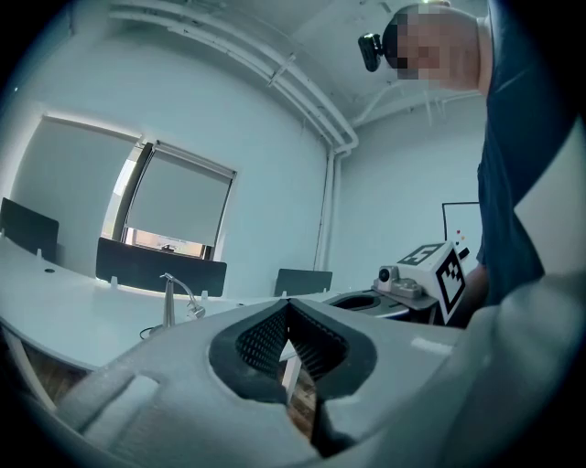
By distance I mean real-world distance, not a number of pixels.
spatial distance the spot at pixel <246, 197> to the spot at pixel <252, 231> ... 28 centimeters
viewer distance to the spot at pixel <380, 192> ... 149 centimeters
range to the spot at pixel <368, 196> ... 159 centimeters
